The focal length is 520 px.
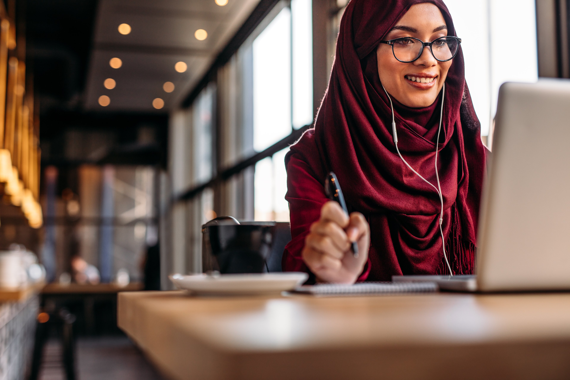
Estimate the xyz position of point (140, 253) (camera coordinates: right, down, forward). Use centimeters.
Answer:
(-292, 127, 1048)

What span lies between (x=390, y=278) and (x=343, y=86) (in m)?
0.68

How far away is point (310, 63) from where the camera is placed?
13.3 ft

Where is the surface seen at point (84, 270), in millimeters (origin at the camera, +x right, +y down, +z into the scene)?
(-3880, 1571, 10062)

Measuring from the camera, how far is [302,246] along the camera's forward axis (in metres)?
1.48

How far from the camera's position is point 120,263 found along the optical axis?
1034cm

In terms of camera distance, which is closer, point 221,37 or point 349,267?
point 349,267

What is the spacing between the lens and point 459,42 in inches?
71.7

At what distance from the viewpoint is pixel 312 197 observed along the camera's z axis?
5.46ft

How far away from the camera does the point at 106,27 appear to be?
224 inches

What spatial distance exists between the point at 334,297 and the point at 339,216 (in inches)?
7.2

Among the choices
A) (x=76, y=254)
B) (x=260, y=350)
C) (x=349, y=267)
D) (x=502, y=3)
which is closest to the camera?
(x=260, y=350)

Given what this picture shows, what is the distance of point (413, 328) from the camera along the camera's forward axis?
0.35 m

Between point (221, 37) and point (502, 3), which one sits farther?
point (221, 37)

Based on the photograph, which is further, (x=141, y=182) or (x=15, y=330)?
(x=141, y=182)

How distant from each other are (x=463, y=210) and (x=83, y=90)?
8.47m

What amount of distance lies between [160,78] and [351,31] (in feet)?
19.9

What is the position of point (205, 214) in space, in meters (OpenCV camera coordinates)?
(-1.24, 0.38, 8.06)

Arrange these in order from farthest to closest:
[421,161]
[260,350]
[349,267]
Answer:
1. [421,161]
2. [349,267]
3. [260,350]

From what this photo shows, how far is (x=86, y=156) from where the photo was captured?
10.1m

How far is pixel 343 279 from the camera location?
0.94m

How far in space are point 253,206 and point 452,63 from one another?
13.2 feet

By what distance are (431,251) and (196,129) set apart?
7.35 meters
